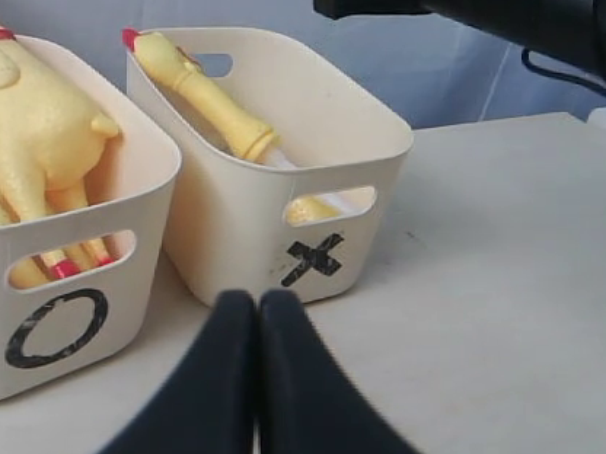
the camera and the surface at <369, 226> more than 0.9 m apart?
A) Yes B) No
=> B
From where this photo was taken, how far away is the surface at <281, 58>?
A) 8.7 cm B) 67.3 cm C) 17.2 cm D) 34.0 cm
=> B
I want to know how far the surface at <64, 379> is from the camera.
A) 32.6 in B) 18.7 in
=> B
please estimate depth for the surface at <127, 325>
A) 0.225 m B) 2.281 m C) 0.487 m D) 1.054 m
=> C
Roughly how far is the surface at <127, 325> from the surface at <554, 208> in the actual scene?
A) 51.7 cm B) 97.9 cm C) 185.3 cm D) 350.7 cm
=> A
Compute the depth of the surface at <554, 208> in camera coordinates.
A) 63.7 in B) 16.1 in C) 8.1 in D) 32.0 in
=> D
